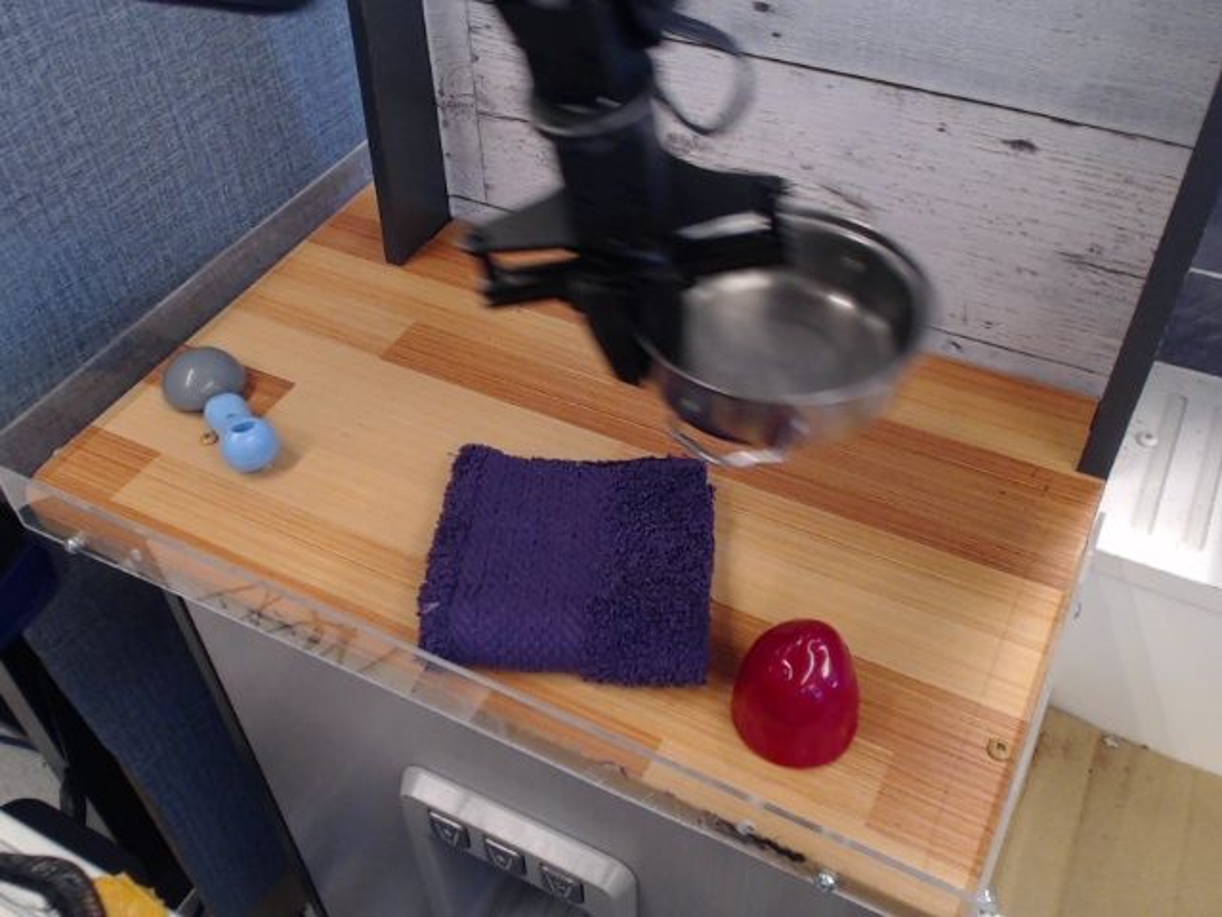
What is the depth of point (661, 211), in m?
0.355
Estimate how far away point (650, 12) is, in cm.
31.0
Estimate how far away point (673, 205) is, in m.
0.365
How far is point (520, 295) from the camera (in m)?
0.388
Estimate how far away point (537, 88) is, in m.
0.328
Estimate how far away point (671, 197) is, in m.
0.368
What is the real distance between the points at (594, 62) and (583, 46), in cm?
0.5
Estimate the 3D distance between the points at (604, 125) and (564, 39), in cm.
2.5
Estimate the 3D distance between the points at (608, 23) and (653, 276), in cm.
9.5
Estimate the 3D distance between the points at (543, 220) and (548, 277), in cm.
1.9
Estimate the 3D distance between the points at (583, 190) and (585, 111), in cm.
2.7
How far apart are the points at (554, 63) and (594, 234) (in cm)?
5.8
